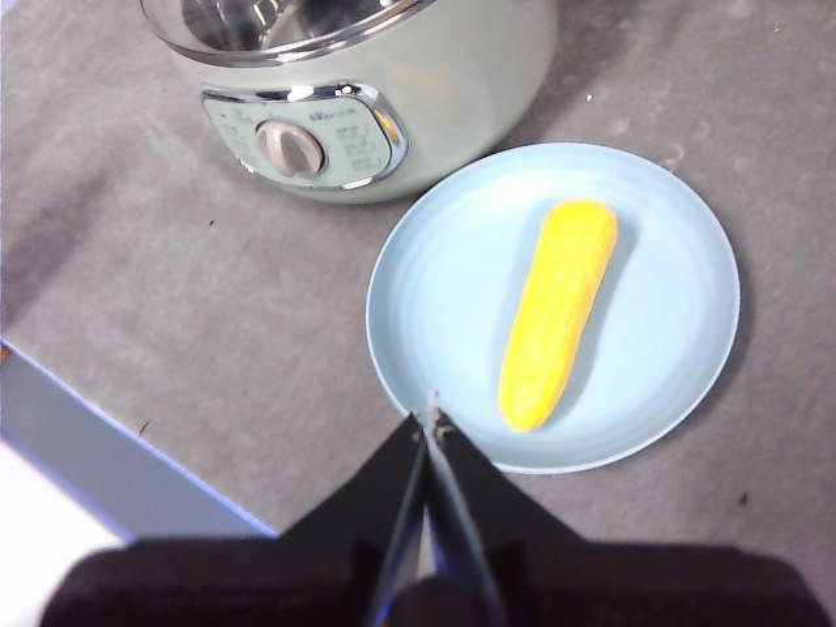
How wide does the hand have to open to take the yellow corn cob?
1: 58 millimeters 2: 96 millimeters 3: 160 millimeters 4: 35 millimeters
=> 4
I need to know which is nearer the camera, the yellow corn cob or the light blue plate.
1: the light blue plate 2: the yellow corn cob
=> 2
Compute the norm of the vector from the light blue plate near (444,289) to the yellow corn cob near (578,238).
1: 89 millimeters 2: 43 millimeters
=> 1
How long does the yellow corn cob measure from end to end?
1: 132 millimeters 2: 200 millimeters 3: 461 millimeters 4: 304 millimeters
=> 1
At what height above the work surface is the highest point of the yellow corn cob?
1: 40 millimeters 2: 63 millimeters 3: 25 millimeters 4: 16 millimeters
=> 1
